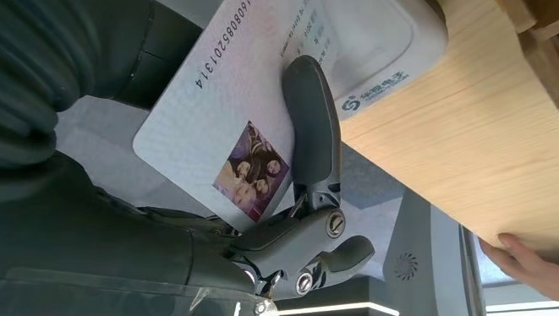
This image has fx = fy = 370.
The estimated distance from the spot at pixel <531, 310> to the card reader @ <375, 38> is 397.6 cm.
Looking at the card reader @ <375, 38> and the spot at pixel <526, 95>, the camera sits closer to the card reader @ <375, 38>.
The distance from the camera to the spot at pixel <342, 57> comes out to 14.9 cm.
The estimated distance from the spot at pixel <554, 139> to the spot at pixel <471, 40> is 10.7 cm.
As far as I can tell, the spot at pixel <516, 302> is 317.1 cm from the camera.
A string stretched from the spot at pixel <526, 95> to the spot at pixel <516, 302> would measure 386.7 cm.
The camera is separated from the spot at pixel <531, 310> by 310.0 cm.
